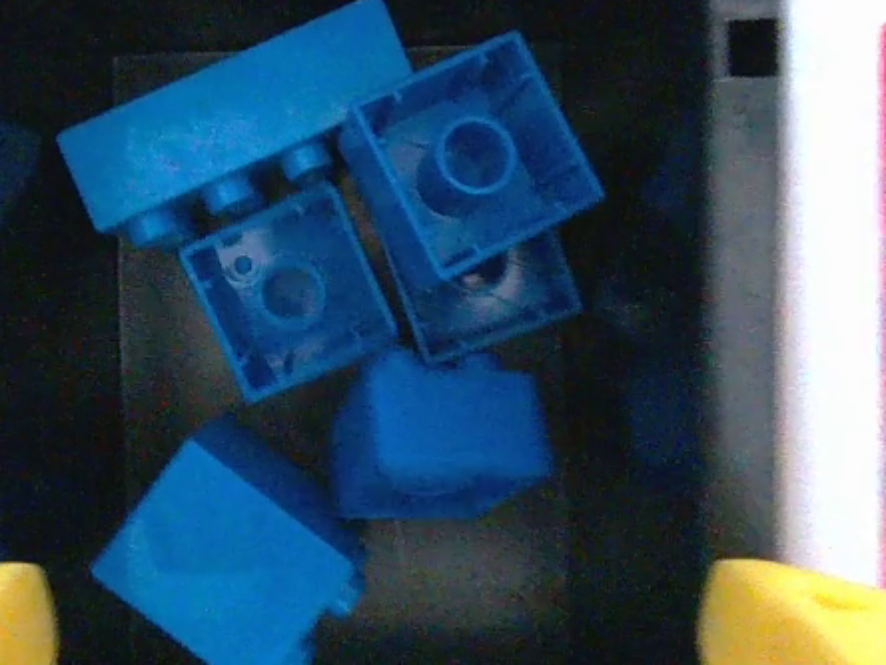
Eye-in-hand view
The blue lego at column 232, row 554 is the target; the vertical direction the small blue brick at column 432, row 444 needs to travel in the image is down.
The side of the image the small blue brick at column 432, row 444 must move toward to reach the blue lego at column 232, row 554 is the left.
